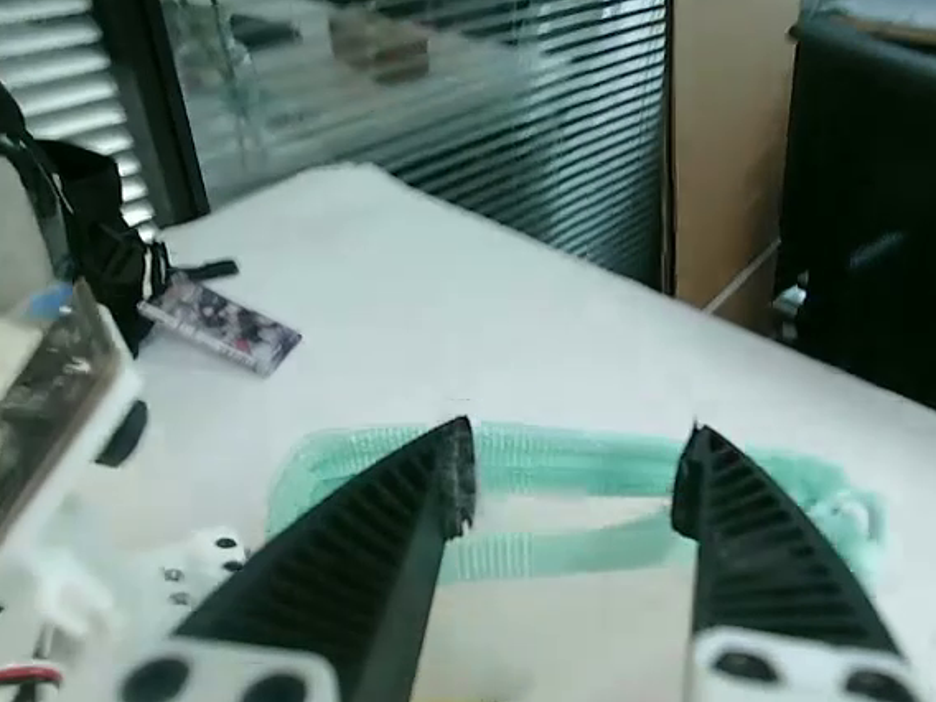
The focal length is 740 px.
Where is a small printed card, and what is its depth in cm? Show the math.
Position in the image: (229, 327)
Endpoints: (160, 295), (285, 356)
Apparent size = sqrt((285 - 160)^2 + (356 - 295)^2) = 139 px
Real size ≈ 9.5 cm
Depth = focal length * real size / apparent size = 740 * 9.5 / 139 = 50.6 cm
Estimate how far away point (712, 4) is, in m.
1.049
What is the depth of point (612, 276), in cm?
61.1
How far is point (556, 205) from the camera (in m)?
1.099
